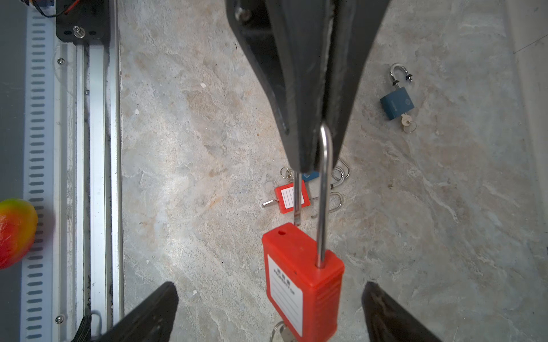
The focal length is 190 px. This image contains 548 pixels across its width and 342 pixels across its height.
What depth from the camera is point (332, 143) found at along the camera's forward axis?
0.066 metres

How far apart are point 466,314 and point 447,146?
26.7 cm

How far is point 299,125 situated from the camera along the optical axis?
0.063 m

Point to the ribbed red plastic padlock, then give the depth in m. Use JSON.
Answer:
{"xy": [302, 275], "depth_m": 0.076}

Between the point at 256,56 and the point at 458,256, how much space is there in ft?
1.469

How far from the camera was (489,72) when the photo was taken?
1.179 feet

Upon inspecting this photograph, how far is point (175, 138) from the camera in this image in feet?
1.007

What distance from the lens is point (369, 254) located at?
316mm

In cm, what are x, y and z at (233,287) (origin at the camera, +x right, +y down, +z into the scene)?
(-4.7, 14.8, 29.6)

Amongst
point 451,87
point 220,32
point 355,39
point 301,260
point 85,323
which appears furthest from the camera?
point 451,87

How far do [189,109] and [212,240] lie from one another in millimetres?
201

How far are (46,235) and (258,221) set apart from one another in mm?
306

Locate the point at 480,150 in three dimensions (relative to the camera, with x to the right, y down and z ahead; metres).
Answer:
(0.389, -0.058, 0.346)

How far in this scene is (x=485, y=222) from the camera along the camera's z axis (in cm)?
33.6

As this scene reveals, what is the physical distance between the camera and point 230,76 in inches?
12.65

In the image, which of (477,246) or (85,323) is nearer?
(85,323)

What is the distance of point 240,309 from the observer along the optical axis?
29.5 cm

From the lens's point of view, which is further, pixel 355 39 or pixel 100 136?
pixel 100 136
